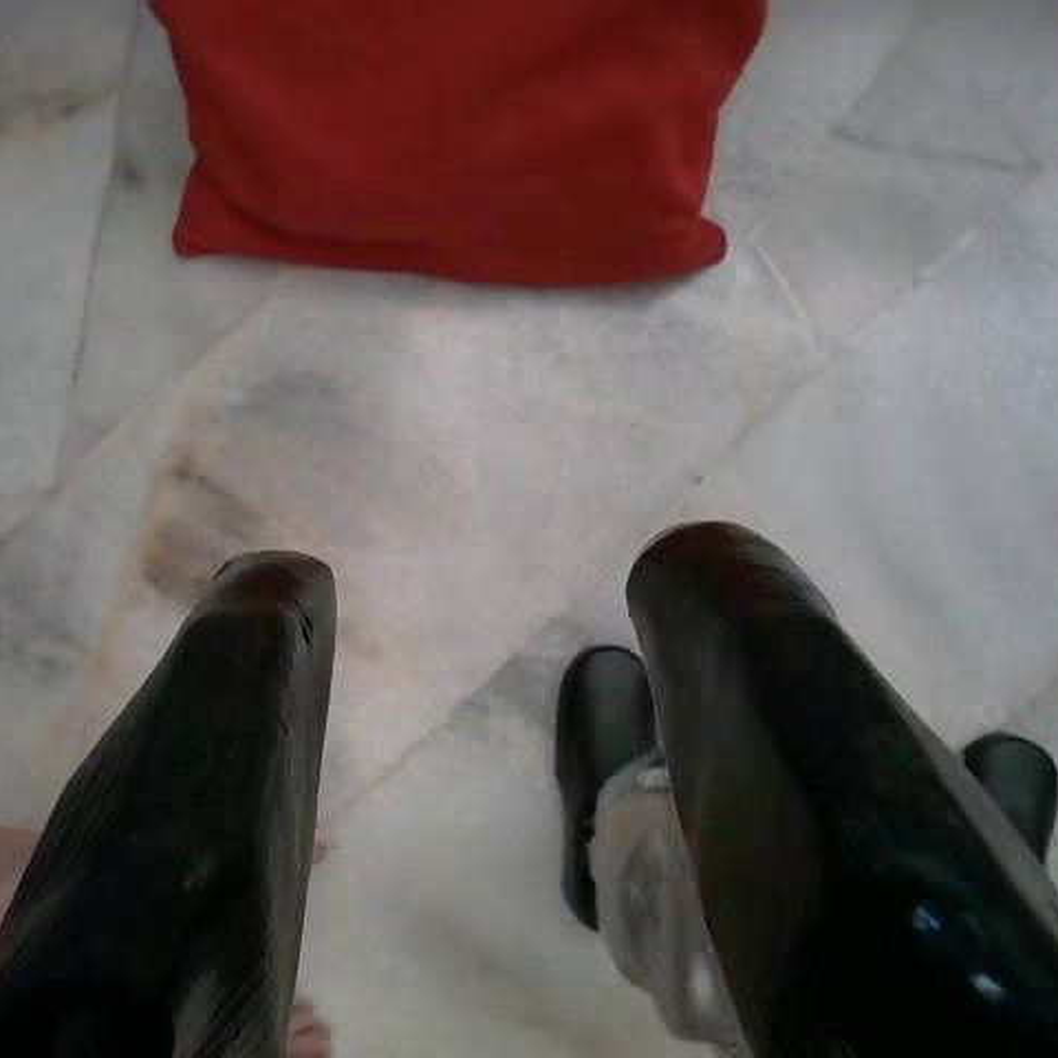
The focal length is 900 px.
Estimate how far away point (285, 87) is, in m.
0.507
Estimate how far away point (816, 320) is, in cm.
63.8
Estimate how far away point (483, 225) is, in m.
0.577
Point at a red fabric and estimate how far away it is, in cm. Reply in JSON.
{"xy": [490, 142], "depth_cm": 51.1}
